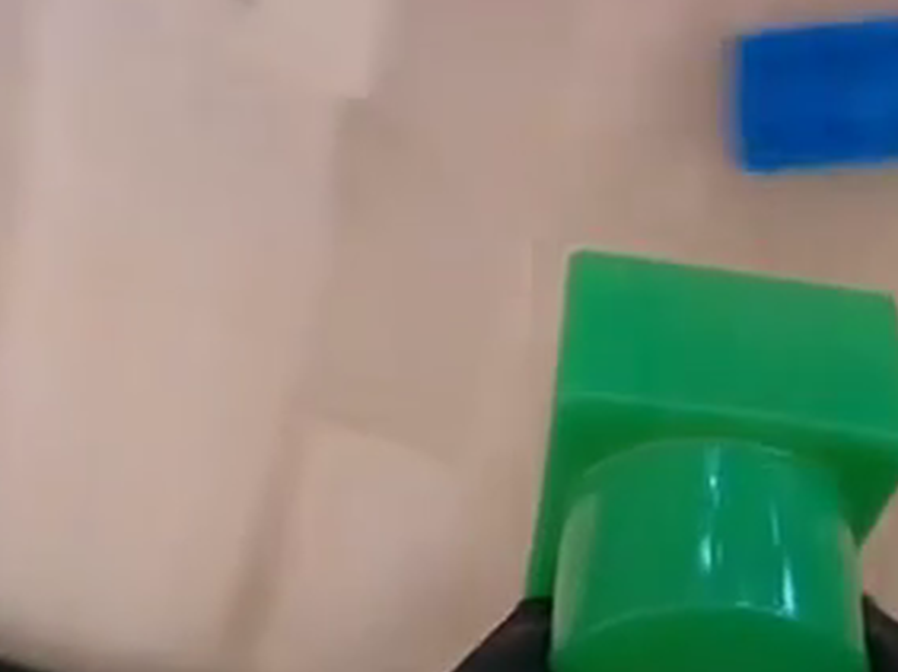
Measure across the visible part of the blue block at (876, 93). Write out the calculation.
Physical span ≈ 3.3 cm
Edges: (869, 19), (883, 162)
Apparent span = √((883 − 869)² + (162 − 19)²) = 144 px
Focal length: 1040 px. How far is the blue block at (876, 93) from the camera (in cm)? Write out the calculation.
Depth = focal length × physical span / apparent span = 1040 × 3.3 / 144 = 23.8 cm
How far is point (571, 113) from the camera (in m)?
0.270
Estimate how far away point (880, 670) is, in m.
0.083
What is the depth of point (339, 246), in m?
0.287
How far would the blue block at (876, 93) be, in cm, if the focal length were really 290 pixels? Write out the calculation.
Depth = focal length × physical span / apparent span = 290 × 3.3 / 144 = 6.6 cm
